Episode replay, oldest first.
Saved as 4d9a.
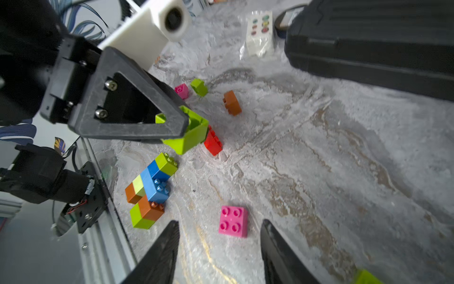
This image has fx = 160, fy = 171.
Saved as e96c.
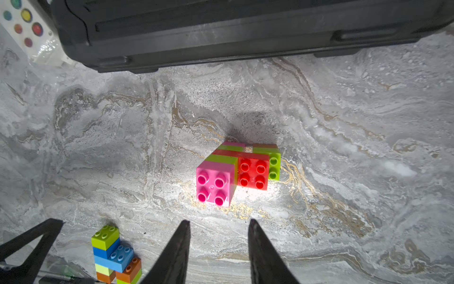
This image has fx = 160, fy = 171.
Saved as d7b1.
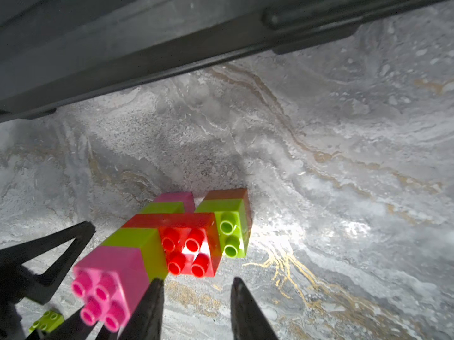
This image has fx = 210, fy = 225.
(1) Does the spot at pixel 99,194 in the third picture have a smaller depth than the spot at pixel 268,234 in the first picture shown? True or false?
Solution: false
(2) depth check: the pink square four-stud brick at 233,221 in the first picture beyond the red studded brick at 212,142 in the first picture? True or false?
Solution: false
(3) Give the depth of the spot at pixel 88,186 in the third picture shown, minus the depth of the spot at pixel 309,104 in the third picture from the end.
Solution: -0.049m
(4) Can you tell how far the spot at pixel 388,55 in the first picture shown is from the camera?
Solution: approximately 0.181m
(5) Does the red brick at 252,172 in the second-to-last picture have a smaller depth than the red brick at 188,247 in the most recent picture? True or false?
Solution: false
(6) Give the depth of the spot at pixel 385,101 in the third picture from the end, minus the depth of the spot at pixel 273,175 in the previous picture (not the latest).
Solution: 0.028m
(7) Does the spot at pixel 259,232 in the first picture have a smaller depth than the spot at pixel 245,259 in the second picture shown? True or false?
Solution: true
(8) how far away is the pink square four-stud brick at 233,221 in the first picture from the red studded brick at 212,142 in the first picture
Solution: approximately 0.116m
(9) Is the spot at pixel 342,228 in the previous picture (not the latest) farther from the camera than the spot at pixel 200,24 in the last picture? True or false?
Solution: true
